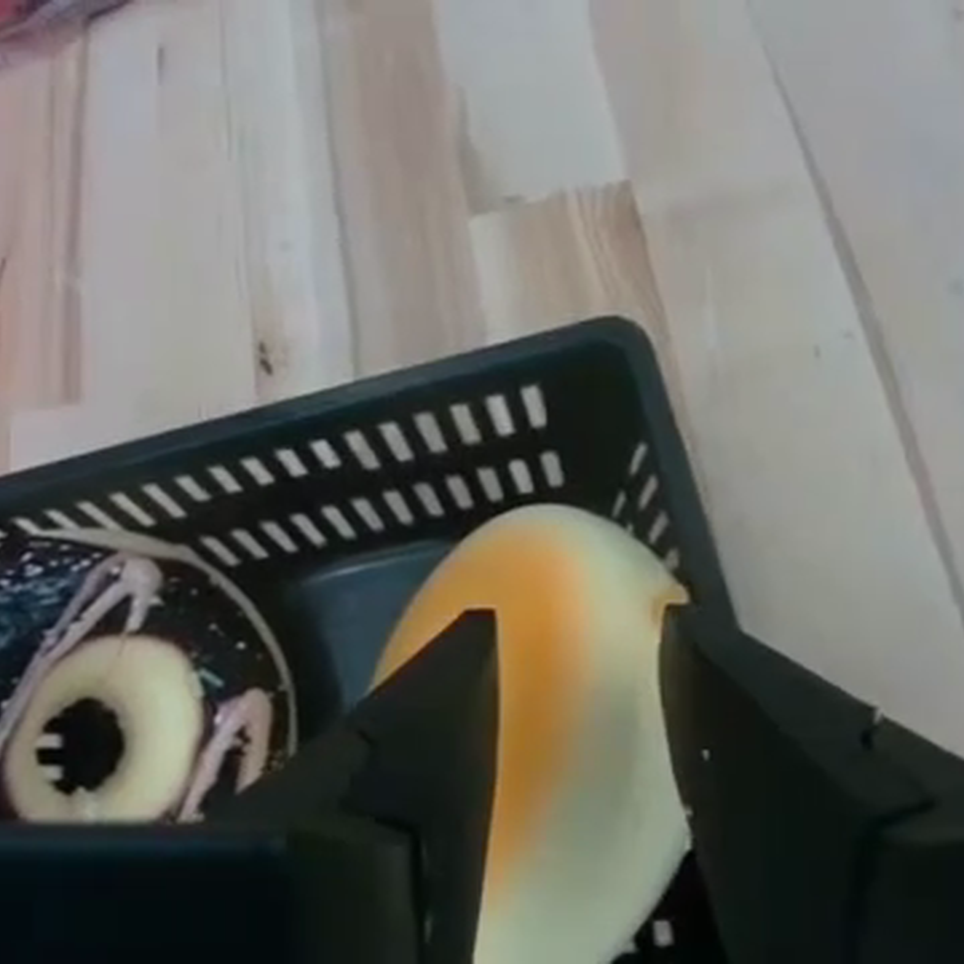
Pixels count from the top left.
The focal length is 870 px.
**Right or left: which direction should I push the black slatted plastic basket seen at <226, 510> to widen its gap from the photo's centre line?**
Left.

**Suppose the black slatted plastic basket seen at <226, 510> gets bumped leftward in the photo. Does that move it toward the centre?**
No.

